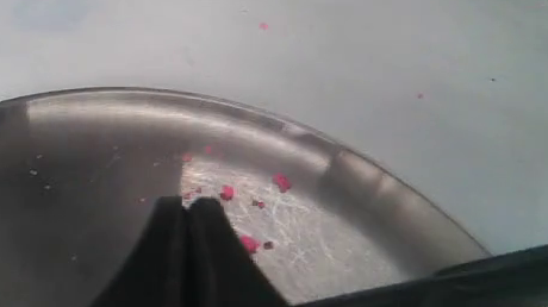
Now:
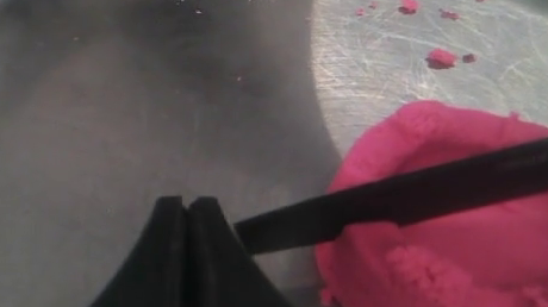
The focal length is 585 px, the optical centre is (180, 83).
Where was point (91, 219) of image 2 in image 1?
out of view
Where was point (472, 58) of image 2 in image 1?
[270, 246]
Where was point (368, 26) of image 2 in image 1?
hidden
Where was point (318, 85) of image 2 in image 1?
hidden
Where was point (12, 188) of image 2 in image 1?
out of view
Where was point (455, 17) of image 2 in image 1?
[262, 205]
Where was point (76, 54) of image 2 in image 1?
out of view
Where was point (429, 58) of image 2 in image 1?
hidden
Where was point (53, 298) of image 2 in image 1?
out of view
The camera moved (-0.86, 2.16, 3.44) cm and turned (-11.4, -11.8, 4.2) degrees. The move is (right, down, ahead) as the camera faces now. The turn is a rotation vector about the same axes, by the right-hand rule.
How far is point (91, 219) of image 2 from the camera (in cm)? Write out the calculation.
In image 1: out of view, so can't triangulate
Depth ≈ 15.6 cm
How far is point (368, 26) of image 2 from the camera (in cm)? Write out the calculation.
In image 1: hidden, so can't triangulate
Depth ≈ 20.6 cm
